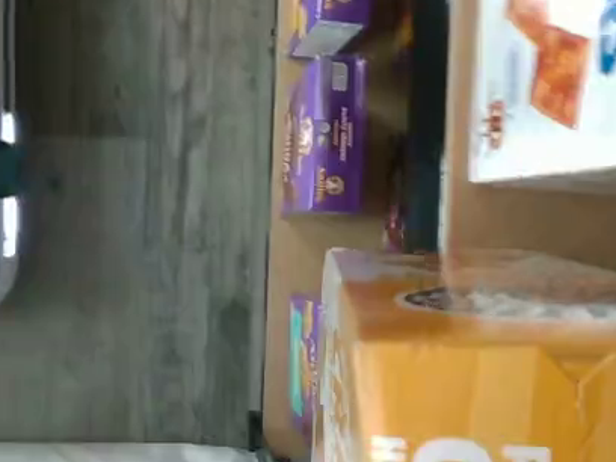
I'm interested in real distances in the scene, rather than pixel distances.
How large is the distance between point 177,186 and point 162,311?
0.144 metres

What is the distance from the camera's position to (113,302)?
1.045 metres

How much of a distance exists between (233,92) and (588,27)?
83.4cm

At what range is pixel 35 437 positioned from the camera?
1032mm

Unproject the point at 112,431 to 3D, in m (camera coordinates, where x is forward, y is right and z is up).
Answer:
(1.046, -0.219, -0.224)

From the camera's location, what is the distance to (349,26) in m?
0.818

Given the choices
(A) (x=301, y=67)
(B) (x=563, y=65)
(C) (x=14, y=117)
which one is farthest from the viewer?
(A) (x=301, y=67)

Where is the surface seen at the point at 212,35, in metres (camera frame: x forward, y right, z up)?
(1.061, -0.110, 0.226)

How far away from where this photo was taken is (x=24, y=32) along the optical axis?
1012mm

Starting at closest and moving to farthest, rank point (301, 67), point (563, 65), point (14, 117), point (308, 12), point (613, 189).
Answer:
point (563, 65) → point (613, 189) → point (14, 117) → point (308, 12) → point (301, 67)

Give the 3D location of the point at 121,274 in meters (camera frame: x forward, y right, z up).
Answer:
(1.046, -0.210, -0.048)

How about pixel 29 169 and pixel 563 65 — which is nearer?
pixel 563 65

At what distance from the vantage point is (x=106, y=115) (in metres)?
1.042

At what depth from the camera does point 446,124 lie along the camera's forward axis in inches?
14.56

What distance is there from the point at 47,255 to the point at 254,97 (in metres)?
0.293

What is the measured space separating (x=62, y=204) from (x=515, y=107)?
2.640ft

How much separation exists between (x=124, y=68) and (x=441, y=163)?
73.8 centimetres

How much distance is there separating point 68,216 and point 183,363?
0.209 m

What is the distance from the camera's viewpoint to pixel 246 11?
1067mm

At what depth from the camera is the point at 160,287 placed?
1053 mm

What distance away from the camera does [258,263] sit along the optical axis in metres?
1.071

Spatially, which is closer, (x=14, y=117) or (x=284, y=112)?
(x=14, y=117)

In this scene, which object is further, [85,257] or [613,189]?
[85,257]
